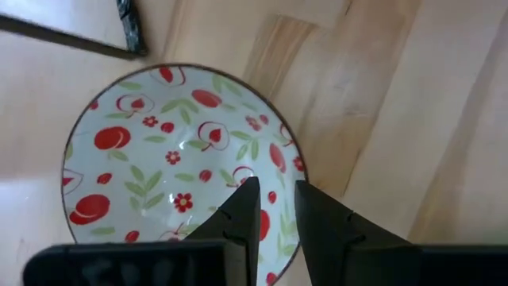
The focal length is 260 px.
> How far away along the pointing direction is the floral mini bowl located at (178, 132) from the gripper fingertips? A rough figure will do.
6 centimeters.
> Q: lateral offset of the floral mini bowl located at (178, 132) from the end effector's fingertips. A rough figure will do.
Left by 6 centimeters.
